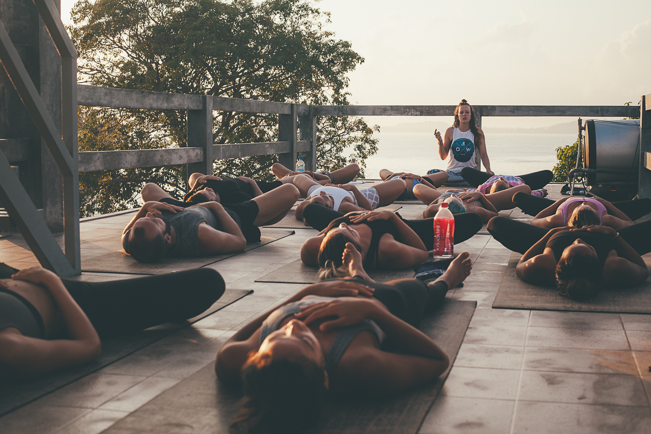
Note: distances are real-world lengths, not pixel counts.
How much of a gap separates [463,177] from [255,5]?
11313mm

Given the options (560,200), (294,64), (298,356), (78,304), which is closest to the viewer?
(298,356)

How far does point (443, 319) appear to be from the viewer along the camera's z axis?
2.89 meters

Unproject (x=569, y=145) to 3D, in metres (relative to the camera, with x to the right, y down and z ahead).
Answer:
(5.15, -1.51, 12.44)

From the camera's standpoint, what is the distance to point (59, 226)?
210 inches

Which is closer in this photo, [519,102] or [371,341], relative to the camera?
[371,341]

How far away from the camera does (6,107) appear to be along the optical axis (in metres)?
5.25

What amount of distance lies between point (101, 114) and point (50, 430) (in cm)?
1632

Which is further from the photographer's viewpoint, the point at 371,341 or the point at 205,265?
the point at 205,265

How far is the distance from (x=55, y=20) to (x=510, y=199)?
183 inches

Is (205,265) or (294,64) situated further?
(294,64)

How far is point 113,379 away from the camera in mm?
2234

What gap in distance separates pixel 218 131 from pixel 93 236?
1256 cm

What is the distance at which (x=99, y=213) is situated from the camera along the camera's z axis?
638 inches

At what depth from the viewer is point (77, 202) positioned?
385cm

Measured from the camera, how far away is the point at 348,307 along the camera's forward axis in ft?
6.41

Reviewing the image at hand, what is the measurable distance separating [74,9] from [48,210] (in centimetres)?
1368

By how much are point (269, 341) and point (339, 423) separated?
42 cm

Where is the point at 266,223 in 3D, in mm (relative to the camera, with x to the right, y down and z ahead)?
(-535, 56, 5363)

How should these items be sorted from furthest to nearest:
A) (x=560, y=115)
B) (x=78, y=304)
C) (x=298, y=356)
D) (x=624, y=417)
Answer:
(x=560, y=115) > (x=78, y=304) > (x=624, y=417) > (x=298, y=356)

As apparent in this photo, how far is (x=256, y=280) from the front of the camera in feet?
12.2

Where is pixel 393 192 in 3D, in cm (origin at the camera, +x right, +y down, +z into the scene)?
(80, -29, 695)

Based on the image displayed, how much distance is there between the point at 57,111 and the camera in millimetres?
5250
